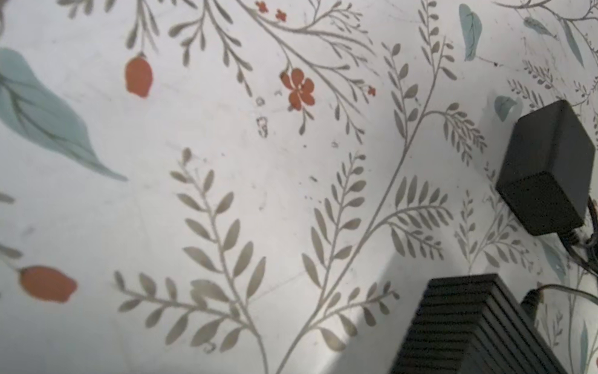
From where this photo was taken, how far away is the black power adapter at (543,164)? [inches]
7 inches

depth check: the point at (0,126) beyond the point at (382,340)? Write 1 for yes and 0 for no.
0

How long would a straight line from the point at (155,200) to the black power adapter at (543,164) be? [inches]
6 inches

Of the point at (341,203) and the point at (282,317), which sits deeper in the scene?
The point at (341,203)

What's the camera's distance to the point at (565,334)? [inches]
7 inches

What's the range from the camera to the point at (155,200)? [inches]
4 inches

